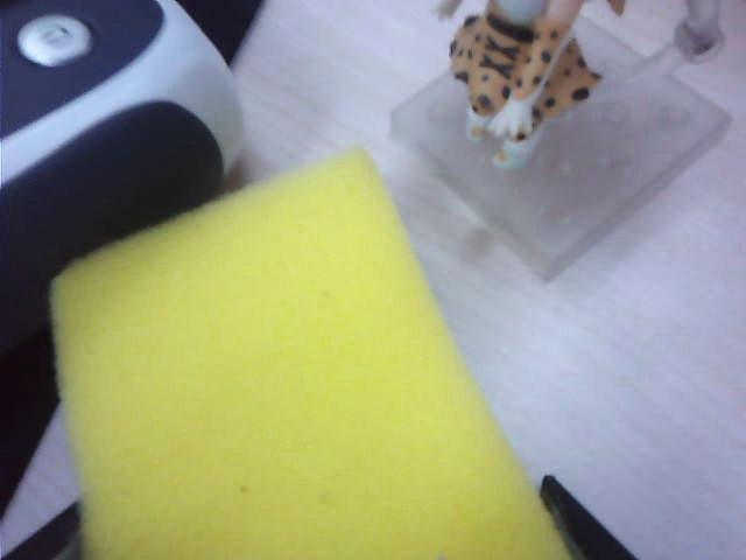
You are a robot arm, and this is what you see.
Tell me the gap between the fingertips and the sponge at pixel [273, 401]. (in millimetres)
20mm.
